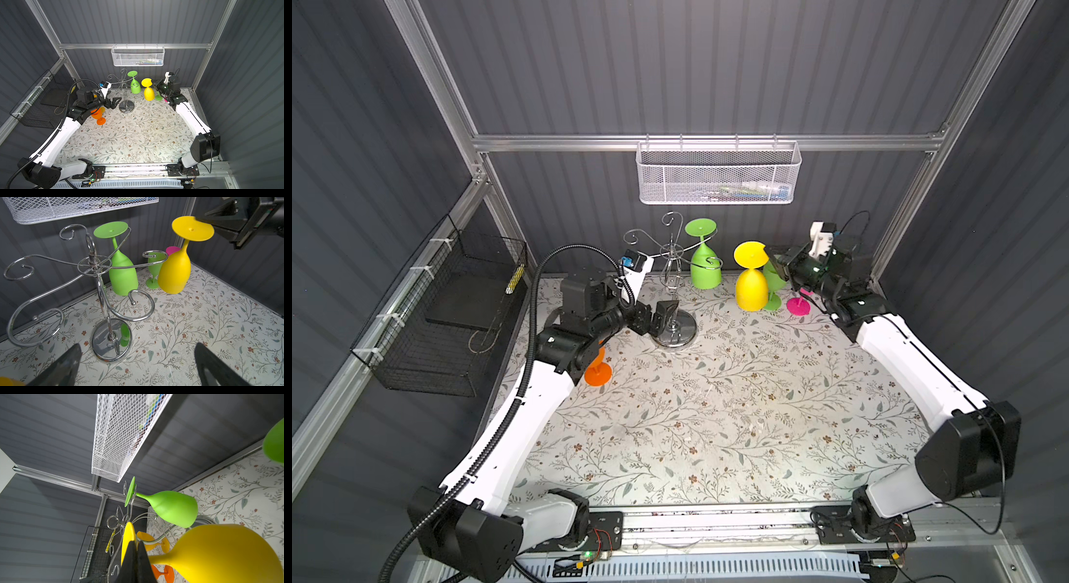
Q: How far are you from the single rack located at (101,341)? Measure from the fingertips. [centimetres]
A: Roughly 36.2 cm.
